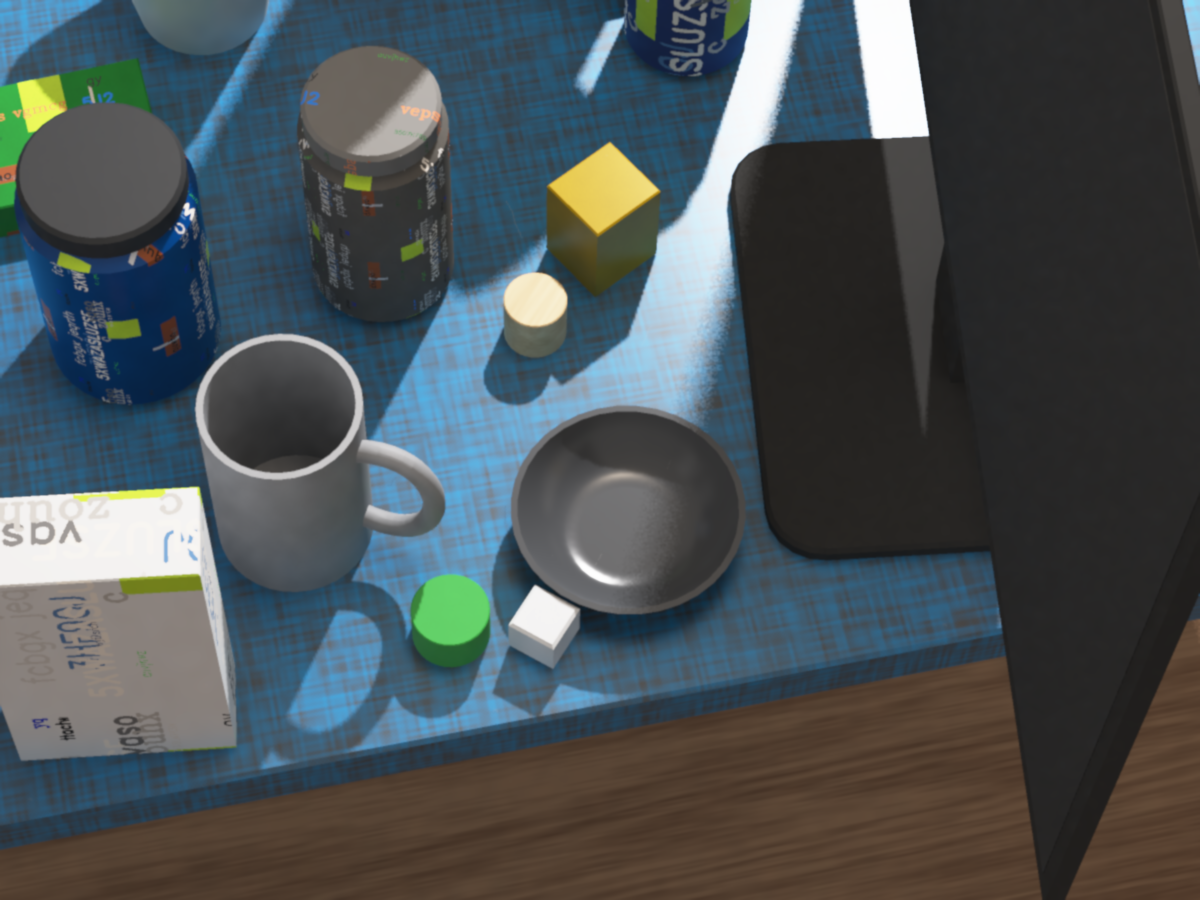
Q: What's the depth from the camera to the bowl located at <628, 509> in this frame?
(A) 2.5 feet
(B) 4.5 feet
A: (B)
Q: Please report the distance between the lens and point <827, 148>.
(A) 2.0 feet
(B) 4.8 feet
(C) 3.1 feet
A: (B)
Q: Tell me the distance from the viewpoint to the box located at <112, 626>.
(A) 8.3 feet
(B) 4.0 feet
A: (B)
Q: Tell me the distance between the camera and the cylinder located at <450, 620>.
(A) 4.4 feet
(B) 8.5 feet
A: (A)
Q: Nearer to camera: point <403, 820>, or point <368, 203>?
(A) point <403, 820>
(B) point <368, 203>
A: (B)
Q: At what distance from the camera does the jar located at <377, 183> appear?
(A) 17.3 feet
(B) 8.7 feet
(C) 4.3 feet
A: (C)
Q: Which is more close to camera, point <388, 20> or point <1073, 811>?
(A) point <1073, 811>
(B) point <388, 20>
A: (A)
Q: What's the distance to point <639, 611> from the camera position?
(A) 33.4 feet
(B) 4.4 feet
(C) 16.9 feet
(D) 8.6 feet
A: (B)
